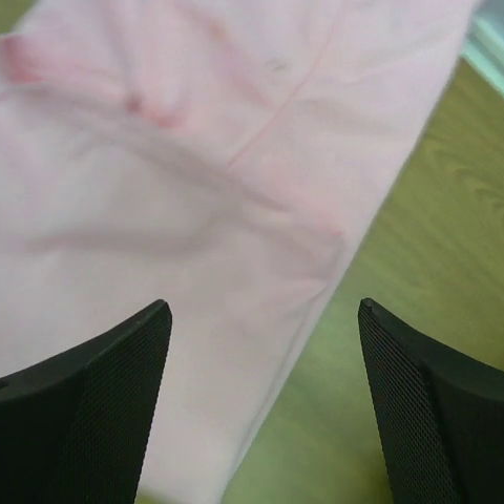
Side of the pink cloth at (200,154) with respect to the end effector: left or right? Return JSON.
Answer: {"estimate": "left"}
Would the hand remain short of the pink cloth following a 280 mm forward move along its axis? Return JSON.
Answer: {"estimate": false}
